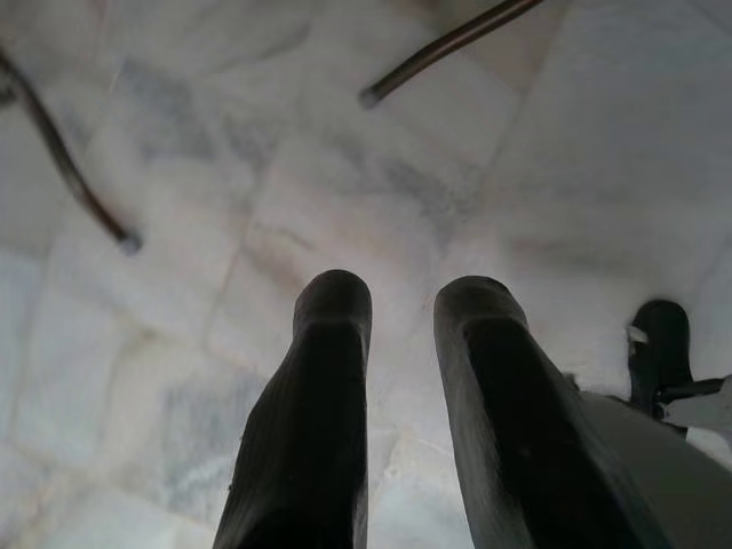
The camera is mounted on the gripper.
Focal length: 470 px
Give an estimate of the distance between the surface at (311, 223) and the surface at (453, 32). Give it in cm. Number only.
28.4

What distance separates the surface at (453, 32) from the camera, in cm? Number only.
52.0

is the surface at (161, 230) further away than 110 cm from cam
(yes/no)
No.

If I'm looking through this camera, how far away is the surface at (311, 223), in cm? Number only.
61.7

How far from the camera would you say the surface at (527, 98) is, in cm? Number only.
58.3

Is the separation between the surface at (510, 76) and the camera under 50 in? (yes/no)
Yes.

